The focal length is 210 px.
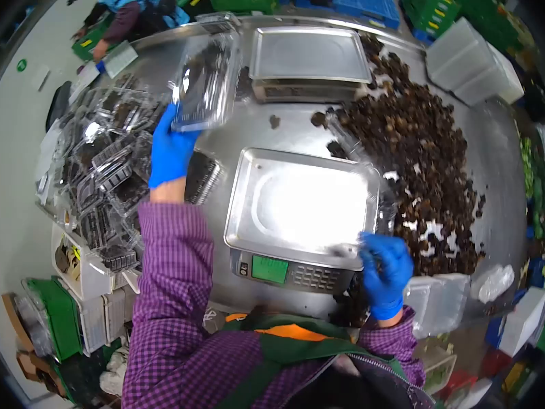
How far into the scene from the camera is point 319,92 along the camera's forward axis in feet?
1.741

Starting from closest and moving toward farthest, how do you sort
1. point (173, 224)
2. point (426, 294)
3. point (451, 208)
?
point (173, 224) < point (426, 294) < point (451, 208)

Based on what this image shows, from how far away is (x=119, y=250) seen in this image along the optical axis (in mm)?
569

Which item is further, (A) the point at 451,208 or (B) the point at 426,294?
(A) the point at 451,208

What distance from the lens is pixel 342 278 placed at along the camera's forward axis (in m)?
0.474

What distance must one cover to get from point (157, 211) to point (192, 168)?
299mm

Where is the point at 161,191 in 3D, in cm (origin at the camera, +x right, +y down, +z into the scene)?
(-18.3, -2.1, 30.8)

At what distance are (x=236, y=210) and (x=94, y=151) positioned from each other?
605mm

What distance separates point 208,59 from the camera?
0.268 metres

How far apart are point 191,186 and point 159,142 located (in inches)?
10.37

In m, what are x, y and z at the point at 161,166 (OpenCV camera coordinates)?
(-0.182, -0.061, 0.305)

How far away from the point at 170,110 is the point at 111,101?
0.614 metres

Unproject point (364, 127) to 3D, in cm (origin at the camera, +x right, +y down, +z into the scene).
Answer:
(26.8, -22.4, 53.8)

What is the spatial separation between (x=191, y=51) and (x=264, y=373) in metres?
0.531

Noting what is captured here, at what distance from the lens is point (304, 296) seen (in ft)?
1.787

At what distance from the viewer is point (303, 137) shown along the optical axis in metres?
0.580

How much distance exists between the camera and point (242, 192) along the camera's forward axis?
0.475m

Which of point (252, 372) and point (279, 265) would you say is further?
point (279, 265)

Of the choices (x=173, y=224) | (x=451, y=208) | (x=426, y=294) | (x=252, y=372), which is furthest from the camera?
(x=451, y=208)

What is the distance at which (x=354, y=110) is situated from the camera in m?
0.539

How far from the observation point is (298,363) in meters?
0.202

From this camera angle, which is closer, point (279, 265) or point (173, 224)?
point (173, 224)

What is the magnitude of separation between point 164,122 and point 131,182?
1.286 feet
